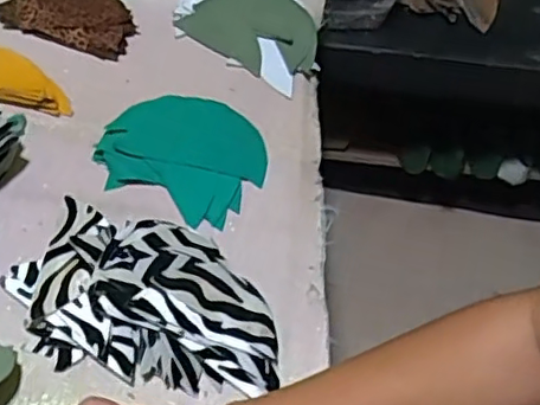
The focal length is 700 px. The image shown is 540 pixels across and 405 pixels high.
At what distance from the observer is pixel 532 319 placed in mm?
404

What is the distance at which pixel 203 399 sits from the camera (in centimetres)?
52.5

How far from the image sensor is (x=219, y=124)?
25.52 inches

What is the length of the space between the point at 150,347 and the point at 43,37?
34.6cm

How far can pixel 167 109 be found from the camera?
0.650 metres

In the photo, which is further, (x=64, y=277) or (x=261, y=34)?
(x=261, y=34)

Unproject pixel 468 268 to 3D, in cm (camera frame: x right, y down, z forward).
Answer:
(37.4, 11.9, 138.4)

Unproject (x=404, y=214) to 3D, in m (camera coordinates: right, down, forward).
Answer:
(0.282, 0.021, 1.519)

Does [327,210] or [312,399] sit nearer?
[312,399]

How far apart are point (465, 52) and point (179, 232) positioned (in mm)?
555

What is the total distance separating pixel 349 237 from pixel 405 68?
48.3 centimetres

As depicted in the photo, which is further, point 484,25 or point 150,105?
point 484,25

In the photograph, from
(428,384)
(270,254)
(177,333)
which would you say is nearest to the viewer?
(428,384)

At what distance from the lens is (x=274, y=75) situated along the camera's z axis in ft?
2.287

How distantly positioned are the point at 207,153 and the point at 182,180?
0.034m

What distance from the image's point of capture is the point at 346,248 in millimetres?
1315

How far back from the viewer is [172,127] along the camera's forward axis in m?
0.634

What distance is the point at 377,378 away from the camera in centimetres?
41.9

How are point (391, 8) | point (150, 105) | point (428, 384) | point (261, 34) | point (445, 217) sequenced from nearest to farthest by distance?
point (428, 384)
point (150, 105)
point (261, 34)
point (391, 8)
point (445, 217)

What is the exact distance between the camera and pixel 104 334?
51.4 centimetres

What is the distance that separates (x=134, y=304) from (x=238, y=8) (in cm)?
35.7

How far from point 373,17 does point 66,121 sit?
0.460m

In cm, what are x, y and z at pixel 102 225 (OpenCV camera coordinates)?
(-13.1, 1.7, 54.7)
